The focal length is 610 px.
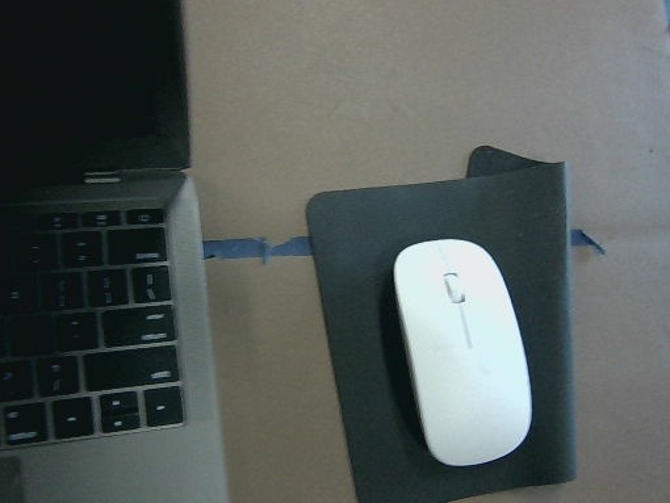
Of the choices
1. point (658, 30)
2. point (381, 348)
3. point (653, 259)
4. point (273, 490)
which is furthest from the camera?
point (658, 30)

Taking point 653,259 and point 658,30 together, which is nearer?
point 653,259

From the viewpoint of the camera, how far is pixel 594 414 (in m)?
0.329

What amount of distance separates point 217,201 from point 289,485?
0.466 ft

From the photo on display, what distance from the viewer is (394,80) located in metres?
0.340

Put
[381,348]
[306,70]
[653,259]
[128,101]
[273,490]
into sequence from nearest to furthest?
[128,101] < [273,490] < [381,348] < [306,70] < [653,259]

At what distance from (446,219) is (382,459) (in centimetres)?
12.7

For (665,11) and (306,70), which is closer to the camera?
(306,70)

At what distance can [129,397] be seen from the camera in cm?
27.1

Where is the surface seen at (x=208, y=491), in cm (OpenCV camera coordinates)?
(-5.7, 10.9, 27.4)

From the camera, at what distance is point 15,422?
0.259 m

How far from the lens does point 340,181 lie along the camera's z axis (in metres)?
0.322

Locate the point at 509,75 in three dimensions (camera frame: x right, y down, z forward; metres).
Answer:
(0.101, -0.102, 0.357)

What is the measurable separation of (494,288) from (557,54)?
0.522 ft

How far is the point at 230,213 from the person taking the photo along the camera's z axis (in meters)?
0.306

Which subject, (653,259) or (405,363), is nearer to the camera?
(405,363)

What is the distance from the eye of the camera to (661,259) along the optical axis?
14.04 inches

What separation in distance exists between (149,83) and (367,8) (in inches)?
7.82

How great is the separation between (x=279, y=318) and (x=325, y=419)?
0.054 m

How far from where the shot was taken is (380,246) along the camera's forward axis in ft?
1.040

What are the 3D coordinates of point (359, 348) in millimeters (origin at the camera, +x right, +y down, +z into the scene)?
(12, 49, 306)

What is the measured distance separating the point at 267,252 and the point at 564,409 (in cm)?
17.3

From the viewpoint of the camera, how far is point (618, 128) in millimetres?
367
